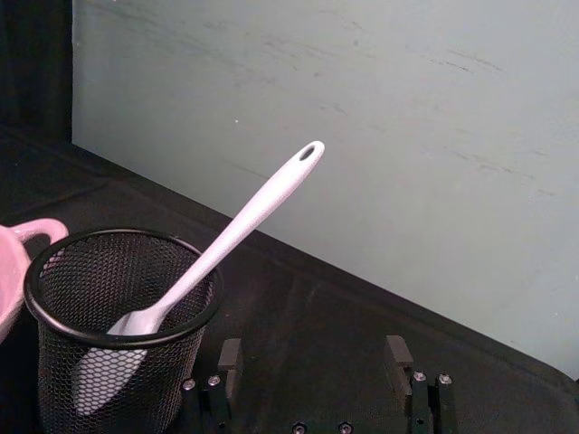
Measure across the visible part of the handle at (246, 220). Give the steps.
True span ≈ 12.9 cm
Edge pixels: (158, 308), (323, 144)
Span in the image = sqrt((323 - 158)^2 + (308 - 144)^2) = 233 px
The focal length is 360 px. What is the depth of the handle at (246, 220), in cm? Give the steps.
Depth = focal length * true span / span in the image = 360 * 12.9 / 233 = 19.9 cm
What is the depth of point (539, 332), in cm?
70.8
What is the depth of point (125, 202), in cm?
41.4
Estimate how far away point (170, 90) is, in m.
0.75
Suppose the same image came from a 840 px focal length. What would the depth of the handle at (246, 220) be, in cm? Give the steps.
Depth = focal length * true span / span in the image = 840 * 12.9 / 233 = 46.5 cm
